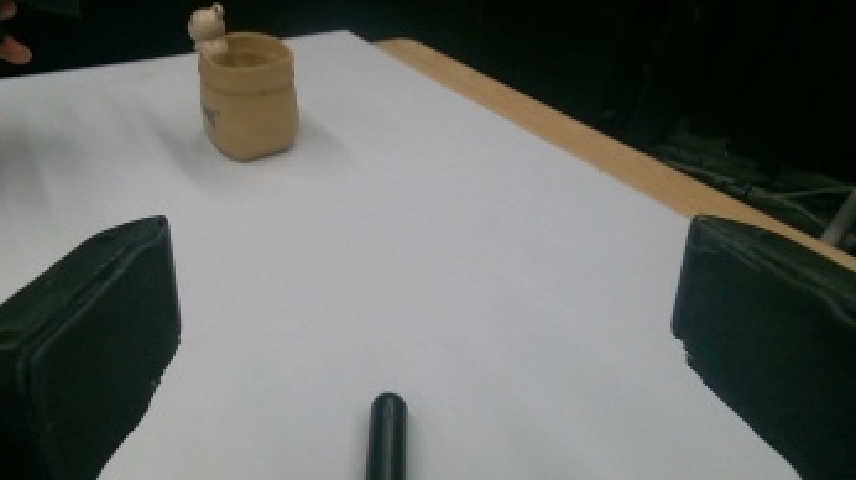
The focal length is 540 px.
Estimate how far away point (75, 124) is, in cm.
45.1
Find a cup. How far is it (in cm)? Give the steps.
Pixel: (251, 112)
Endpoints: (243, 34), (254, 157)
Apparent size = sqrt((254 - 243)^2 + (157 - 34)^2) = 123 px
Actual size ≈ 9.9 cm
Distance = focal length * actual size / apparent size = 540 * 9.9 / 123 = 43.5 cm
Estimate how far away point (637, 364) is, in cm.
27.9
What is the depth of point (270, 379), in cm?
25.8
